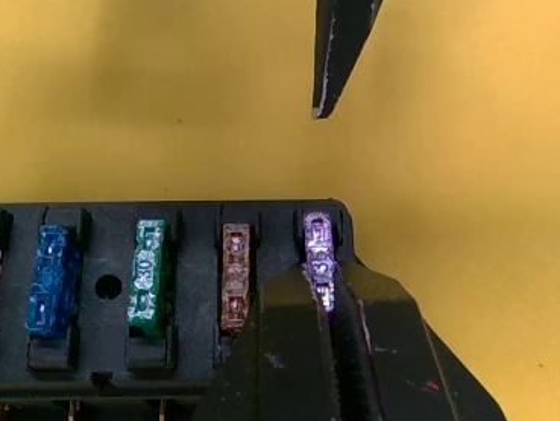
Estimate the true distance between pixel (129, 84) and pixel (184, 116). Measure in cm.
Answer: 1.8cm.
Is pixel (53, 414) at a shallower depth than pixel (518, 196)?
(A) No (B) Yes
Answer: B
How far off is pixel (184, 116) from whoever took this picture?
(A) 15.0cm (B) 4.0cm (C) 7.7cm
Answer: A
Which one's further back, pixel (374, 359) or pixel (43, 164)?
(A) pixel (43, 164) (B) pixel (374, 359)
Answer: A
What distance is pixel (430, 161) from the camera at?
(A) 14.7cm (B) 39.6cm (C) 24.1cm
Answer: A
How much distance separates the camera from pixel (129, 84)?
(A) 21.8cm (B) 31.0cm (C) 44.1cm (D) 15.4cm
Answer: D
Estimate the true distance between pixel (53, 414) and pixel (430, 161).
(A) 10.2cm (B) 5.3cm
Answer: A
